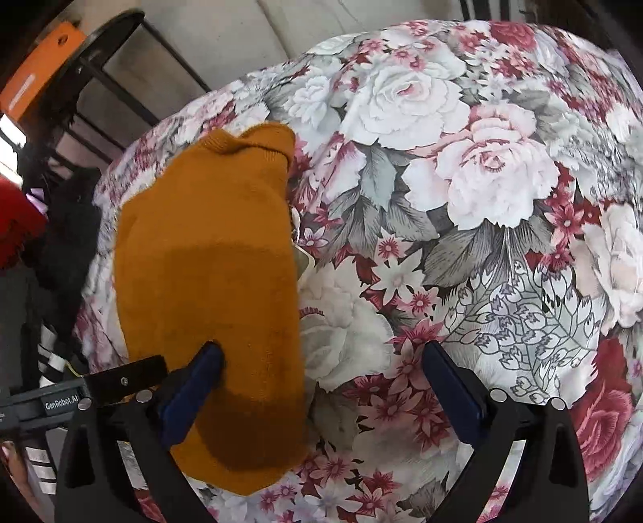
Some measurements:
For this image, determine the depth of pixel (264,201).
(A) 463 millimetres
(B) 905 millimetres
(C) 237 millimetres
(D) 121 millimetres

D

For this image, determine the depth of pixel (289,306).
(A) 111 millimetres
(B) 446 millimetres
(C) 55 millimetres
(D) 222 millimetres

A

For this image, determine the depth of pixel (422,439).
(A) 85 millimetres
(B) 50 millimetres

A

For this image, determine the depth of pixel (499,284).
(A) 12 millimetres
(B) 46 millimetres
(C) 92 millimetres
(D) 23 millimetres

C

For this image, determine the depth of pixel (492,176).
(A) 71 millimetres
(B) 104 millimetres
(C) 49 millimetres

B

